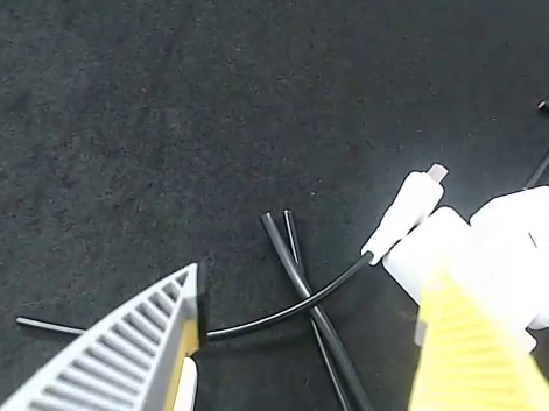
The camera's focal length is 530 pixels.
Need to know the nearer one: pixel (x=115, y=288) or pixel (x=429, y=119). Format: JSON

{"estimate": "pixel (x=115, y=288)"}

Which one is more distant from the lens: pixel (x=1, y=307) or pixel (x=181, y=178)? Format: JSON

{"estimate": "pixel (x=181, y=178)"}

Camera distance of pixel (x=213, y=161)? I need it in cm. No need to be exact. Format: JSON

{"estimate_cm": 22}

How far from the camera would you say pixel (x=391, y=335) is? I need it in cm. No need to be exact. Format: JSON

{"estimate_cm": 20}

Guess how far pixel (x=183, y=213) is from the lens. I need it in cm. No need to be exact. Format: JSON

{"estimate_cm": 21}

